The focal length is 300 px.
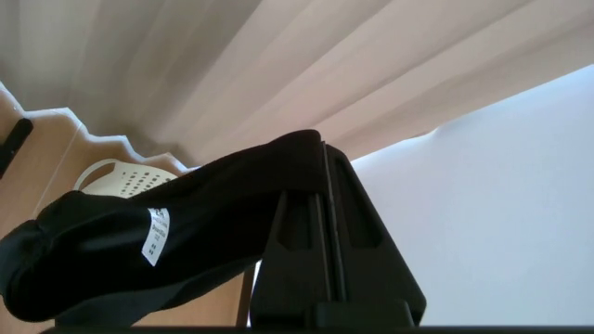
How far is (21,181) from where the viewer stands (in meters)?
0.918
